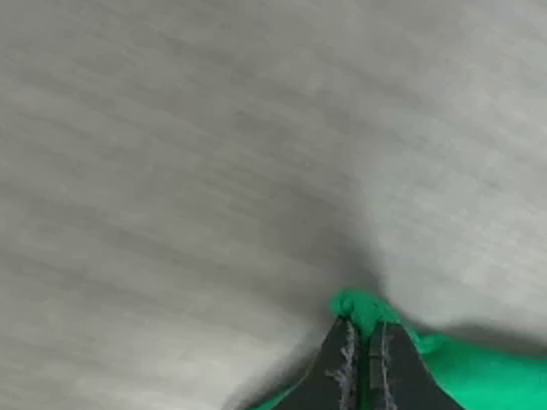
Operator: i need the depth for the point at (433, 41)
Use cm. Digits only.
Robot: 13
Operator: 30 cm: is the point at (57, 1) farther than that from the camera? Return a boolean.
Robot: False
Operator: Along the viewing direction, how far away is the point at (298, 179)? Use cm. Digits only.
Robot: 14
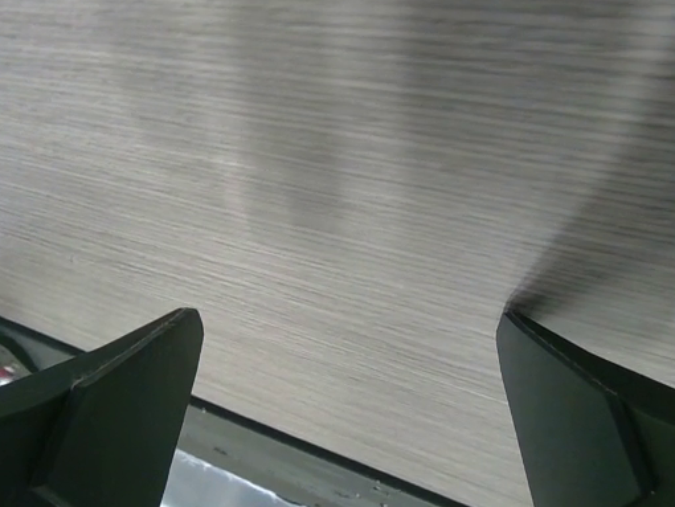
Operator: i need the depth for the point at (630, 266)
Use cm. Digits only.
Robot: 12
Operator: 20 cm: is the point at (489, 21) farther than that from the camera? Return a boolean.
Robot: False
Operator: Along the viewing direction, how far away is the point at (462, 501)? Use cm. Digits only.
Robot: 26
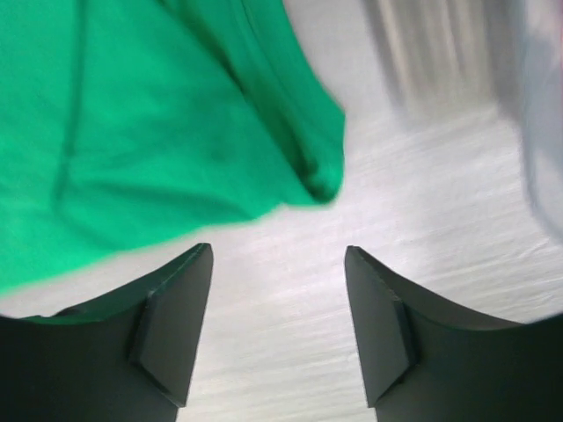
Operator: i need the depth for the point at (55, 90)
Use cm. Digits only.
Robot: 19
Operator: 8.3 cm: is the point at (17, 85) farther than that from the camera? Return a boolean.
Robot: True
Operator: Along the viewing direction, how far away is the point at (479, 54)? Use cm. Digits only.
Robot: 17
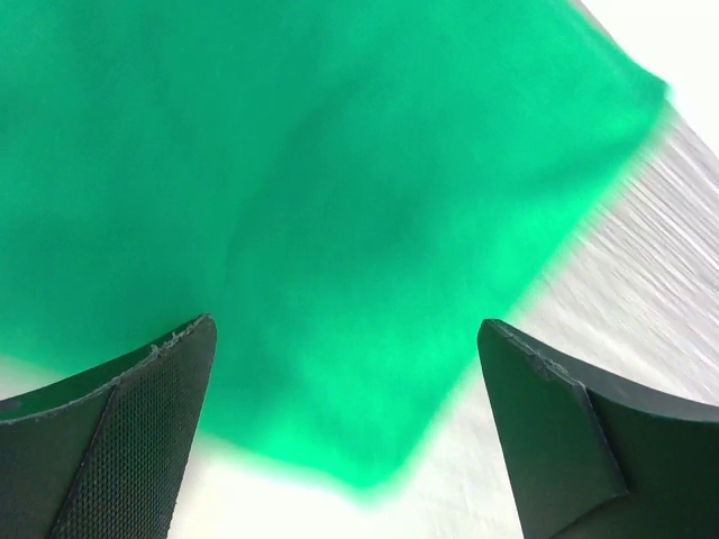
Operator: i need the depth for the point at (87, 149)
Use cm. Digits only.
Robot: 16
Operator: 10 cm: is the point at (42, 319) farther than that from the camera? Return a boolean.
Robot: True
Operator: Along the viewing direction, how far away is the point at (431, 218)? Use cm. Digits only.
Robot: 19
